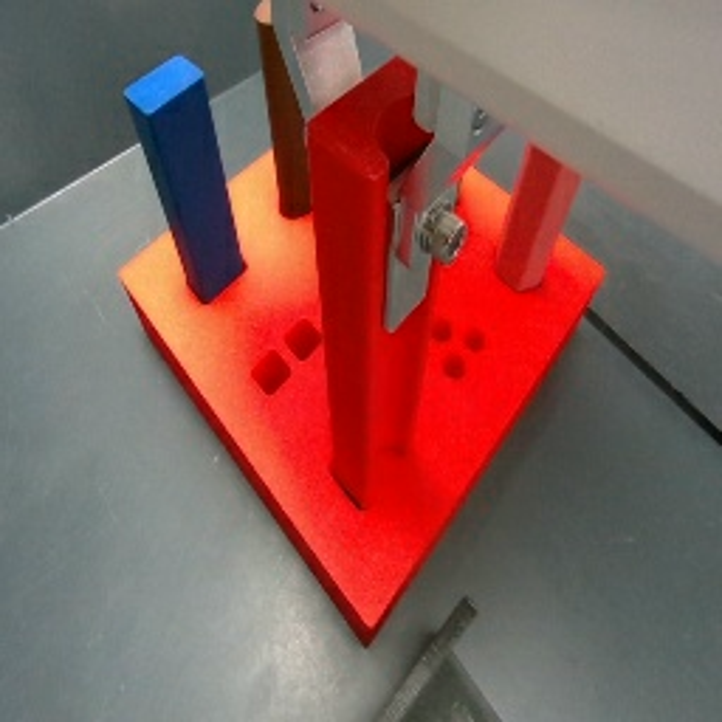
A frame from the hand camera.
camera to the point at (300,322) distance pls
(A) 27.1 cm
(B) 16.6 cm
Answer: (A)
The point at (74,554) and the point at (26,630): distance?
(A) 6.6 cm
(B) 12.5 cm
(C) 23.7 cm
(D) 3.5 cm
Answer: (D)
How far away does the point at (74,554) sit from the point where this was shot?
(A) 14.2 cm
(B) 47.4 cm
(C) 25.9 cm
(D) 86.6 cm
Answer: (C)
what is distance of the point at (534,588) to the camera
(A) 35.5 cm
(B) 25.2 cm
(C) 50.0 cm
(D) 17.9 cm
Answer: (B)
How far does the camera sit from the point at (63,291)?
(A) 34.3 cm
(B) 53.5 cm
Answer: (A)
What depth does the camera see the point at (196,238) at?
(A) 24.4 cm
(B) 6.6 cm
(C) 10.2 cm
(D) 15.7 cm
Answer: (A)
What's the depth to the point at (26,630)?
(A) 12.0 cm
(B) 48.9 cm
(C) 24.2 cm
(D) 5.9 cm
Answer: (C)
